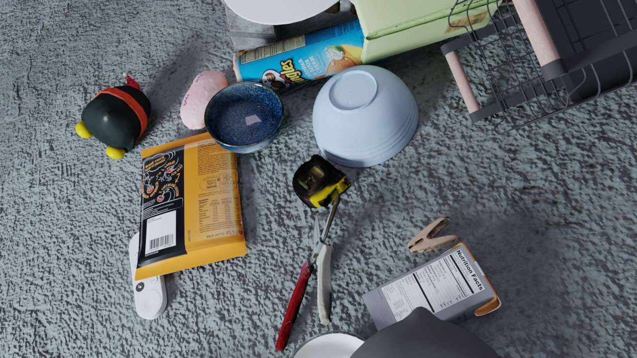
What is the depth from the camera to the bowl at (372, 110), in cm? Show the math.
Opposite edges: (312, 116), (419, 116)
Physical span across the line of sight ~ 14.4 cm
Apparent span = 419 - 312 = 107 px
Focal length ~ 460 px
Distance from the camera = focal length * physical span / apparent span = 460 * 14.4 / 107 = 61.9 cm
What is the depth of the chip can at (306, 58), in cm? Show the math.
Opposite edges: (236, 78), (363, 41)
Physical span across the line of sight ~ 20.1 cm
Apparent span = sqrt((363 - 236)**2 + (78 - 41)**2) = 132 px
Distance from the camera = focal length * physical span / apparent span = 460 * 20.1 / 132 = 70.0 cm
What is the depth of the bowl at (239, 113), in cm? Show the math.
Opposite edges: (203, 117), (284, 117)
Physical span across the line of sight ~ 11.8 cm
Apparent span = 284 - 203 = 81 px
Distance from the camera = focal length * physical span / apparent span = 460 * 11.8 / 81 = 67.0 cm
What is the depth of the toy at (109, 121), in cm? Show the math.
Opposite edges: (127, 74), (82, 137)
Physical span across the line of sight ~ 13.0 cm
Apparent span = sqrt((127 - 82)**2 + (137 - 74)**2) = 77 px
Distance from the camera = focal length * physical span / apparent span = 460 * 13.0 / 77 = 77.7 cm
